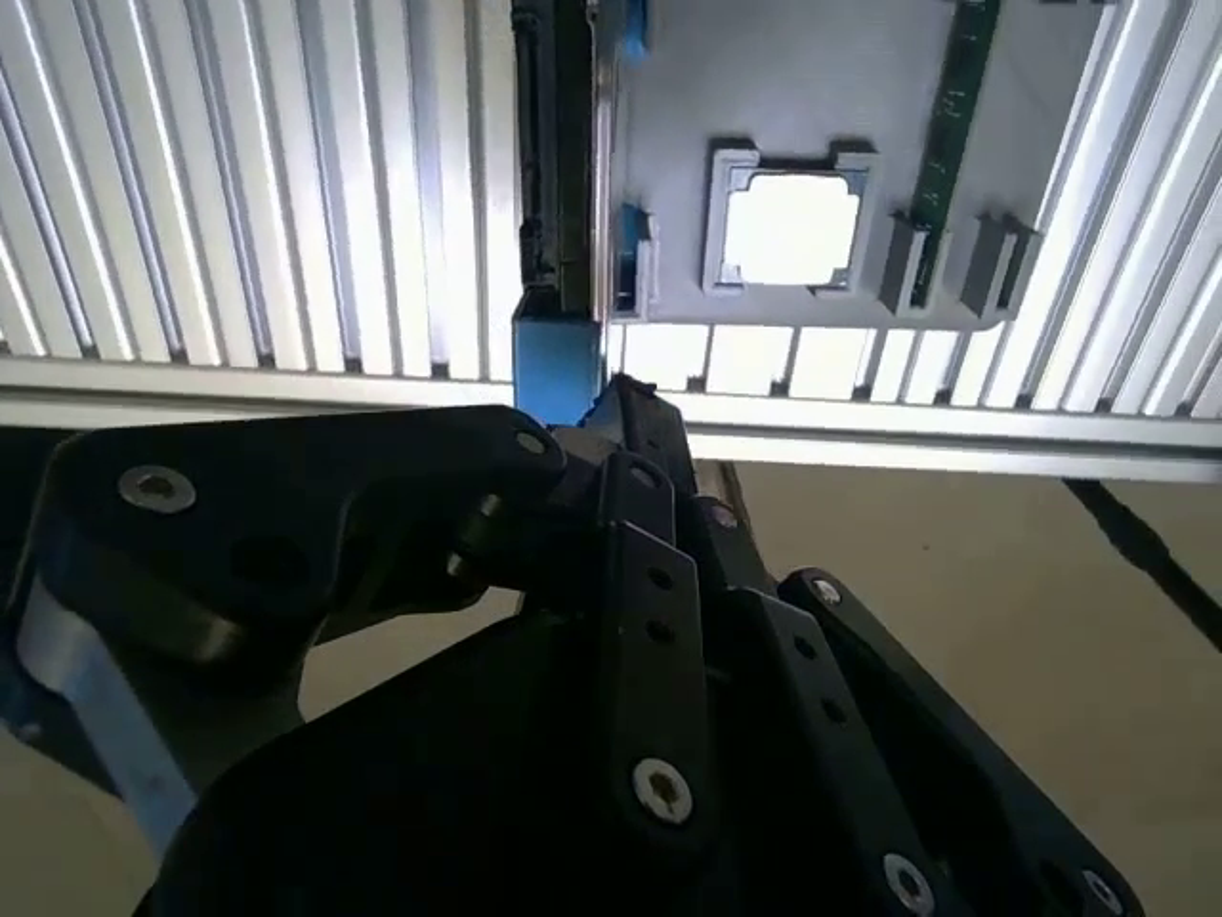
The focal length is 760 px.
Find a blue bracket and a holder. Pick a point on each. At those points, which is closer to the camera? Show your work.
Blue bracket: pixel (558, 365), depth: about 17.3 cm
Holder: pixel (802, 79), depth: about 27.6 cm
Compare the depths: 17.3 < 27.6
Answer: blue bracket
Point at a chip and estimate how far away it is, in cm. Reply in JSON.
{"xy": [793, 228], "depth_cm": 29.2}
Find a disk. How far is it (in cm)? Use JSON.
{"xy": [558, 155], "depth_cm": 15.5}
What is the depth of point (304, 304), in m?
0.335
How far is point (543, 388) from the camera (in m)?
0.176
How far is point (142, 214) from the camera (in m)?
0.315
